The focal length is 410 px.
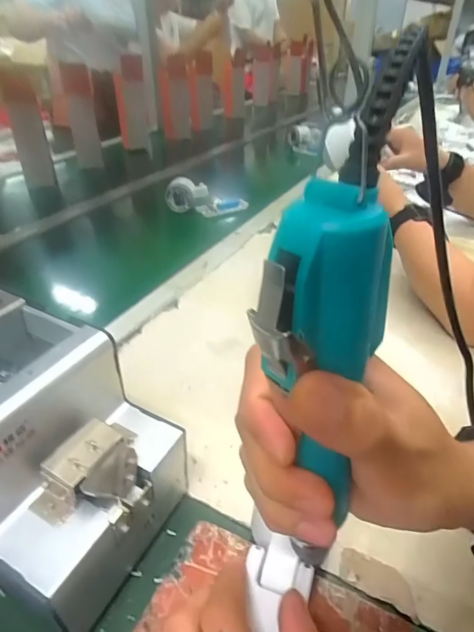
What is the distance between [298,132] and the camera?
123.9 cm

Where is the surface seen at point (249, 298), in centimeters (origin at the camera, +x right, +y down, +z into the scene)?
(1.8, -2.5, 58.9)

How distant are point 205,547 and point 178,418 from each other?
0.144 meters

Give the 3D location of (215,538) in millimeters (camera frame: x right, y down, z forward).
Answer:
(-14, 148, 273)

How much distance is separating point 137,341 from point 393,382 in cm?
35.2

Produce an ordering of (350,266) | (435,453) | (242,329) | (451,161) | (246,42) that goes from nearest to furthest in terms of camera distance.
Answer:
(350,266) → (435,453) → (242,329) → (451,161) → (246,42)

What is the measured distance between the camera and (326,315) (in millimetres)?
132

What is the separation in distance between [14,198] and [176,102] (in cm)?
58.3

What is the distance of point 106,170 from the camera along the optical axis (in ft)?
4.118

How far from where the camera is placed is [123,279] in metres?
1.175

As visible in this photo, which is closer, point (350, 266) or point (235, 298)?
point (350, 266)

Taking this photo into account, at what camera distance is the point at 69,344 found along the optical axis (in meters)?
0.267

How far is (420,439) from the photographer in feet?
0.547

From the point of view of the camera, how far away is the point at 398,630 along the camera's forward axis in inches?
9.19

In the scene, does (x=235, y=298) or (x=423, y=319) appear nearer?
(x=423, y=319)

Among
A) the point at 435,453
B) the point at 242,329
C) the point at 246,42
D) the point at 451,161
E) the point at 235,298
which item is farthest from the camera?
the point at 246,42

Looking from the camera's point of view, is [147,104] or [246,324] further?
[147,104]

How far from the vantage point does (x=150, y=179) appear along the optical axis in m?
1.029

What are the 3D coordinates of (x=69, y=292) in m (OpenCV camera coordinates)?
(-0.450, -0.063, 1.106)

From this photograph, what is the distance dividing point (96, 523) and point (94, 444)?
45mm

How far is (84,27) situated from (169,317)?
1229mm

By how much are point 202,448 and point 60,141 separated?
1.435 meters

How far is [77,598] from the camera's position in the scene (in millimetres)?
272
